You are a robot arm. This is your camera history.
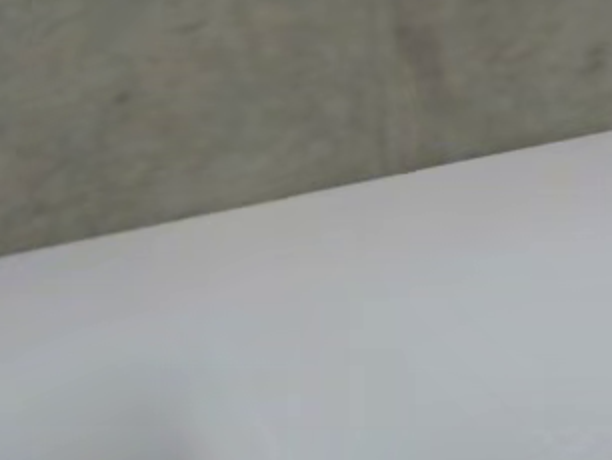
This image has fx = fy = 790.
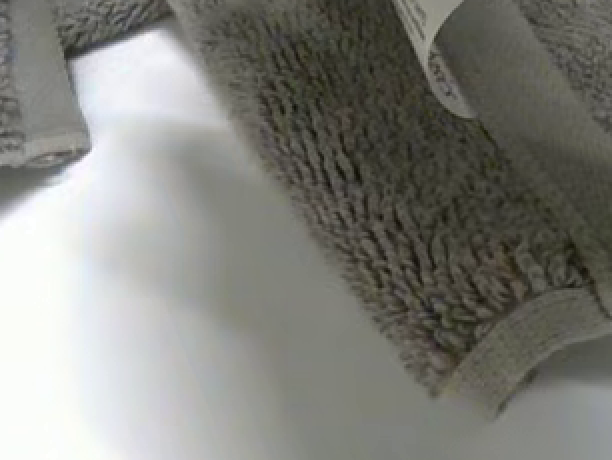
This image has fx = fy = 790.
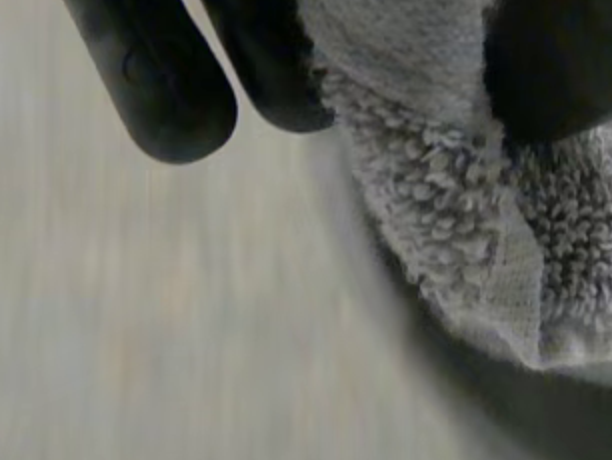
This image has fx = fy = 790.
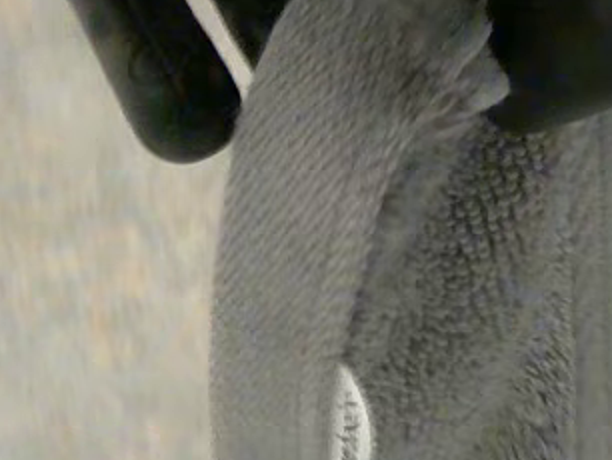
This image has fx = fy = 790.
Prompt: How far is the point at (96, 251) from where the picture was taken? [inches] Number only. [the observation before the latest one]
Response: 21.3

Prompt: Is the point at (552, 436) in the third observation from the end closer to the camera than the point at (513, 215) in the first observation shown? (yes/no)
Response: Yes.

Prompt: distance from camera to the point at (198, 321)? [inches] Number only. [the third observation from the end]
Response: 7.0

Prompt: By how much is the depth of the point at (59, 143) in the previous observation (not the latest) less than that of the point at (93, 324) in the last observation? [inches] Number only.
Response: 5.3

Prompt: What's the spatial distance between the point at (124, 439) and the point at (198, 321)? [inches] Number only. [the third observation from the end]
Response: 1.1

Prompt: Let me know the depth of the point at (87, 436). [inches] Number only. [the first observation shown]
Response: 15.4

